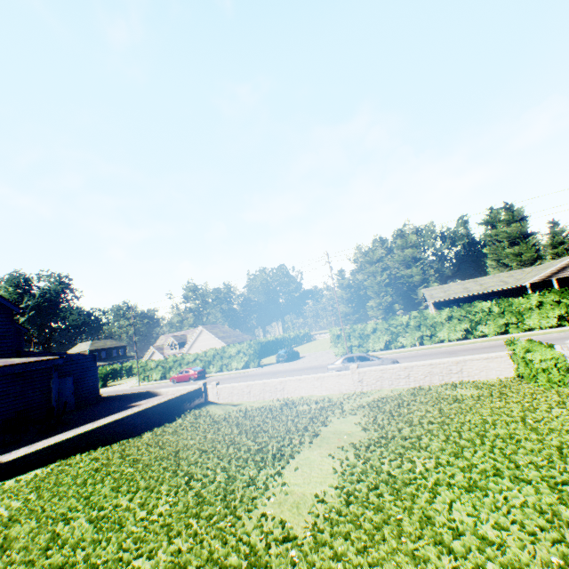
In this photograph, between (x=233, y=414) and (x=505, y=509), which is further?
(x=233, y=414)

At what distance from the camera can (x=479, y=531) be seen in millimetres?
3592

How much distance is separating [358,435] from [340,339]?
979 inches

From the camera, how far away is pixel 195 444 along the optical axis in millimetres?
9258

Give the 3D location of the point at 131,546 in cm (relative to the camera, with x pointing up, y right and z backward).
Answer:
(-404, -237, -439)

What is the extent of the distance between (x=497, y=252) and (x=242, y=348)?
77.7 metres

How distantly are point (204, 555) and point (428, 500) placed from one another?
3292 millimetres

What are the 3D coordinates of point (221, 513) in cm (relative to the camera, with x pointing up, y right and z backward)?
(-390, -107, -485)

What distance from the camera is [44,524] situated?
548 centimetres

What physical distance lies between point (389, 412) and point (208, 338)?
4623 centimetres

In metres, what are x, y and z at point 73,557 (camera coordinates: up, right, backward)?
(-4.10, -3.17, -4.27)

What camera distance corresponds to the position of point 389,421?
8.93m

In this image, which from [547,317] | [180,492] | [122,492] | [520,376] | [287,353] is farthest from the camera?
[287,353]

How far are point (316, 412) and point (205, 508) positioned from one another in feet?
24.7

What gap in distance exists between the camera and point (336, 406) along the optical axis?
13117 millimetres

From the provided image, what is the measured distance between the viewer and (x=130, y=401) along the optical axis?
18.5m

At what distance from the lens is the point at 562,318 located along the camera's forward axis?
26547 mm

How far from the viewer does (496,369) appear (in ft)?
45.3

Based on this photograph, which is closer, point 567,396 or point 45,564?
point 45,564

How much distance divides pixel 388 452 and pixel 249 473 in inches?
121

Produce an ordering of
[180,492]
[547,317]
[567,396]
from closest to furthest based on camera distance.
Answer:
[180,492], [567,396], [547,317]

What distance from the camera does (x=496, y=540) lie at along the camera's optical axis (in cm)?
334

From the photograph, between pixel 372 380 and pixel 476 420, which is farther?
pixel 372 380
